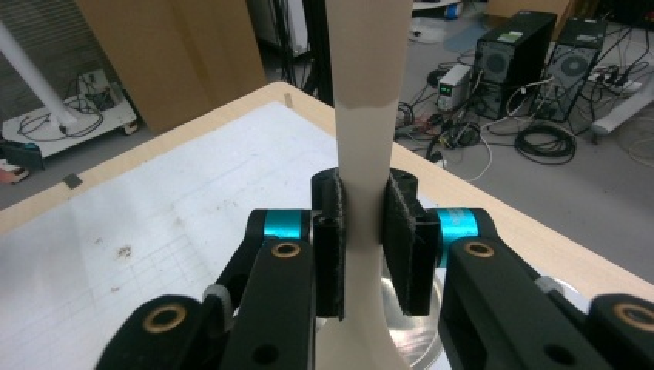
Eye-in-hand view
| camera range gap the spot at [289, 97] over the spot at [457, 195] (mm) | 251 |
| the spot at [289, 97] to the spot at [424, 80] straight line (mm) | 1454 |
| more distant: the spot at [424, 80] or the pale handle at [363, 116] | spot at [424, 80] |
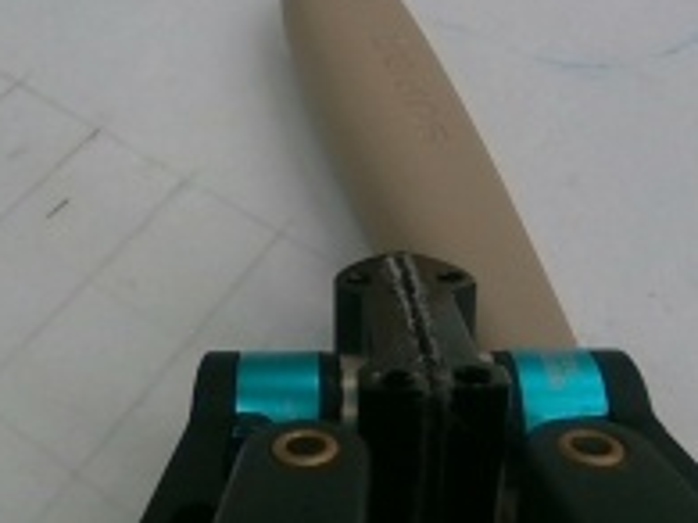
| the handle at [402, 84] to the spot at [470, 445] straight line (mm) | 54 |
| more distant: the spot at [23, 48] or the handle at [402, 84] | spot at [23, 48] |
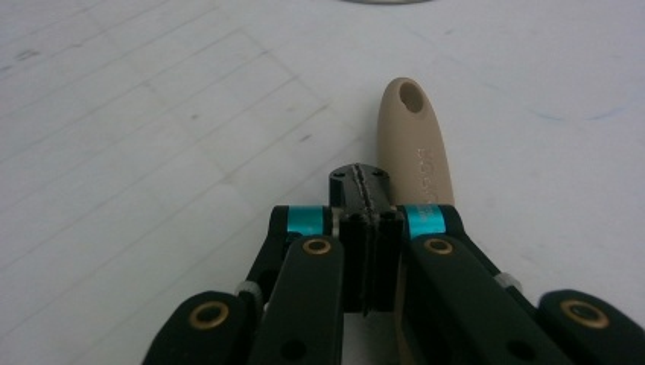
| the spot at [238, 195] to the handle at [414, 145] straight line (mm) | 61 |
